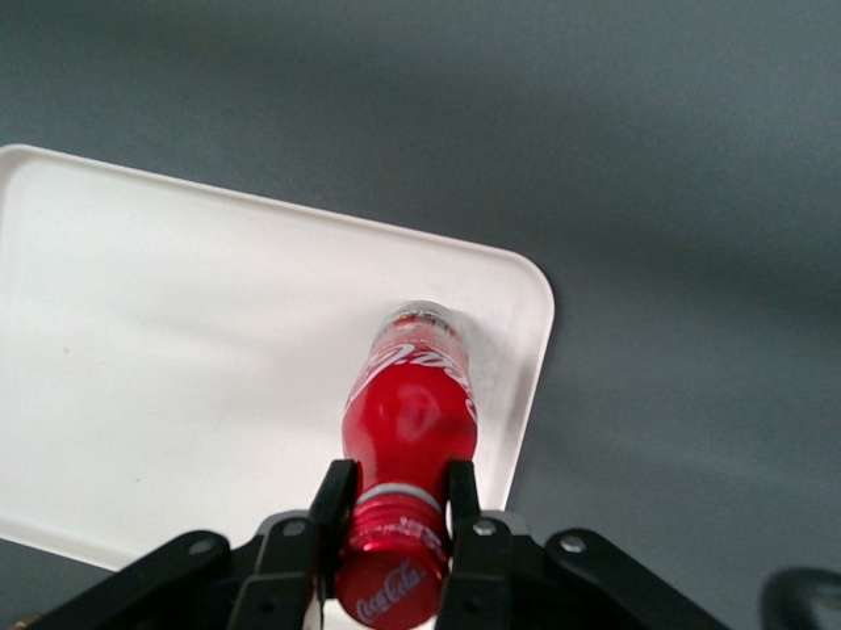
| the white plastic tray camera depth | 33 cm |
